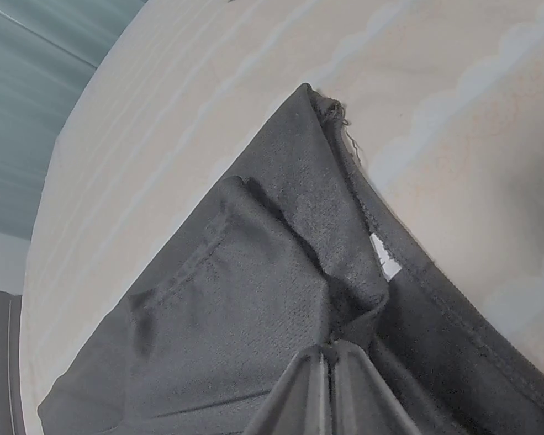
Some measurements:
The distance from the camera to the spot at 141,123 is 34.0 cm.
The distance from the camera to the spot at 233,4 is 28.4 cm.
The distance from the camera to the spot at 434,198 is 10.0 cm.
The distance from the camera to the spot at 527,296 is 7.0 cm.
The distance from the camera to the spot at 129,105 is 41.7 cm.
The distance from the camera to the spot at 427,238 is 9.9 cm.
